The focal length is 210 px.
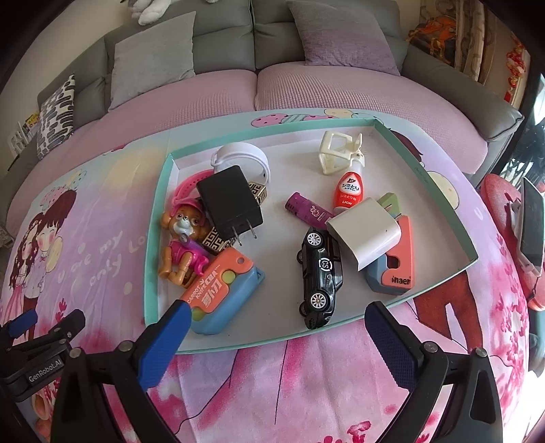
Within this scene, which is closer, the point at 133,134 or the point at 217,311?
the point at 217,311

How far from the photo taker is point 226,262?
0.502 feet

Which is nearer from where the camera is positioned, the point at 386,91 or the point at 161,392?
the point at 161,392

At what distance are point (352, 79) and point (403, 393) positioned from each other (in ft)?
2.185

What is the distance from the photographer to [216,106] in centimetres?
38.8

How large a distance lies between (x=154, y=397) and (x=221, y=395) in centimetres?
6.3

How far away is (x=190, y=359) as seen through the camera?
0.138m

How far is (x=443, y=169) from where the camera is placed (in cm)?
22.0

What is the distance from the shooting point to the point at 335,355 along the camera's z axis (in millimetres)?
134

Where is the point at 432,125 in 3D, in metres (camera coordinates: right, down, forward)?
(0.415, -0.304, 0.376)

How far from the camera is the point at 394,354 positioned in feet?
0.231

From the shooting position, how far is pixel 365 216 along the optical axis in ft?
0.465

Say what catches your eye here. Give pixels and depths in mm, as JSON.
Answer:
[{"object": "white charger", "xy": [364, 235], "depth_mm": 136}, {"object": "black toy car", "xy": [320, 273], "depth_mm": 134}, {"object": "crowded tray", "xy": [155, 218], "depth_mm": 179}]

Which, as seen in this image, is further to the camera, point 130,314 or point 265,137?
point 265,137

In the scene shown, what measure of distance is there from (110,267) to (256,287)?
180mm

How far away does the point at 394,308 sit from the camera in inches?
5.72

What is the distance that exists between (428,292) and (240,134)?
26.7 centimetres

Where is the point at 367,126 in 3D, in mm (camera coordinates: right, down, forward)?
(130, -162, 246)
